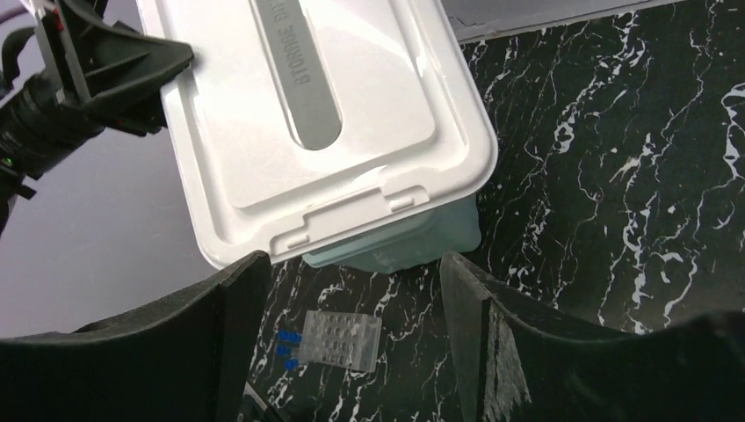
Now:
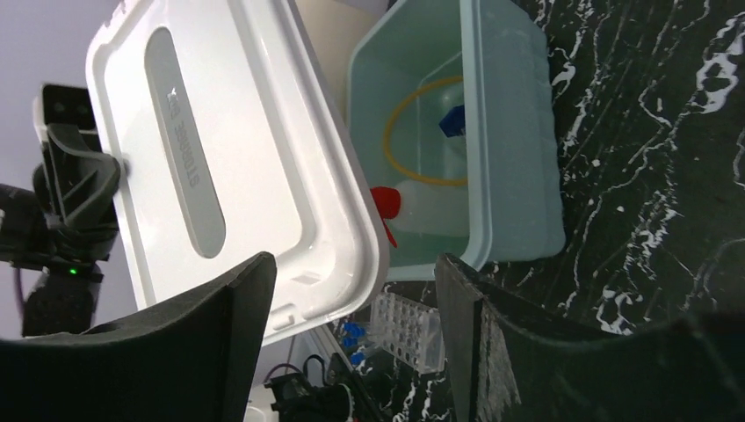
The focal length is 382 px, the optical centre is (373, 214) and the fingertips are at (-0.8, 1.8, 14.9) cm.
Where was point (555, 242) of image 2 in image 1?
[475, 236]
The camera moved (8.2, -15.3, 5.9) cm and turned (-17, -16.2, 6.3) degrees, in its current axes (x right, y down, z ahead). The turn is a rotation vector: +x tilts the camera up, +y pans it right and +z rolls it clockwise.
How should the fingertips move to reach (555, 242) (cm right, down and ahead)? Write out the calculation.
In image 1: (475, 236)
Lens distortion: small
Without the rotation = (475, 236) rotated by (17, 16.2, -6.3) degrees = (606, 95)
Disparity in y = 95 - 242 = -147 px
Pixels from centre = 95 - 214 = -119 px
Depth = (focal length * move down - pixels from centre * move ahead) / disparity = (382 * (-15.3) - (-119) * 5.9) / (-147) = (-5844.6 - (-702.1)) / (-147) = -5142.5 / (-147) = 35.0 cm
Right of the camera = (x - centre x) * depth / focal length = (555 - 373) * 35.0 / 382 = 16.7 cm
Down from the camera = (y - centre y) * depth / focal length = (242 - 214) * 35.0 / 382 = 2.6 cm
From the fingertips = (right, down, depth) - fingertips = (16.7, 2.6, 35.0) - (-0.8, 1.8, 14.9) = (17.5, 0.8, 20.1) cm
If I closed now, would that point be between the fingertips? no
